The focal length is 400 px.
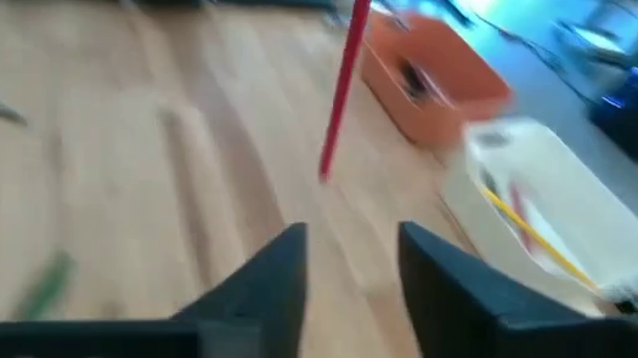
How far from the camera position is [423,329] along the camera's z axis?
0.09 meters

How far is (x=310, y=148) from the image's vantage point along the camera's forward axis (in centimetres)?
44.5

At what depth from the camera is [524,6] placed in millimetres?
3482

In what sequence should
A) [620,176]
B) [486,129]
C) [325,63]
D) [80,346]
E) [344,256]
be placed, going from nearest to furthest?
[80,346]
[344,256]
[486,129]
[325,63]
[620,176]

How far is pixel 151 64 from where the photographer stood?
1.509 ft

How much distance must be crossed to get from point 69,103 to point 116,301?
0.22 metres

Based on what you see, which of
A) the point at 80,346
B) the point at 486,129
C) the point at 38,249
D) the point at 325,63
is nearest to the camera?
the point at 80,346

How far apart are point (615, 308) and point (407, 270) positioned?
17.65 inches

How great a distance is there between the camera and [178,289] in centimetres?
30.6

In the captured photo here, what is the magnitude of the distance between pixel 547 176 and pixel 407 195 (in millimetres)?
176

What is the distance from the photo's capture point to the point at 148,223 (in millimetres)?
333

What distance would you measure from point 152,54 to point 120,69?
0.05 meters

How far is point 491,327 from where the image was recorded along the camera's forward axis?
60 millimetres

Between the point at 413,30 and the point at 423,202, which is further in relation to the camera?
the point at 413,30

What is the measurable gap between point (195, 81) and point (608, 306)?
20.42 inches

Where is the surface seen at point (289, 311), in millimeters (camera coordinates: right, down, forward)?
(-5, 25, 75)

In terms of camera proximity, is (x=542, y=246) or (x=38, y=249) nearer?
(x=38, y=249)

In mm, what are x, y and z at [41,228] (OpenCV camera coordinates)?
(-215, 39, 305)

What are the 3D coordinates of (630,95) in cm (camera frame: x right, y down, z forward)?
(197.5, -53.2, 245.5)

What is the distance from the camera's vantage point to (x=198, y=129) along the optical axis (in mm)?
416

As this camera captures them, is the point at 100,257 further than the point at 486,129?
No

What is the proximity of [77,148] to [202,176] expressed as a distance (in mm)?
114

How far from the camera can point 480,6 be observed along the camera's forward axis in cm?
320.4
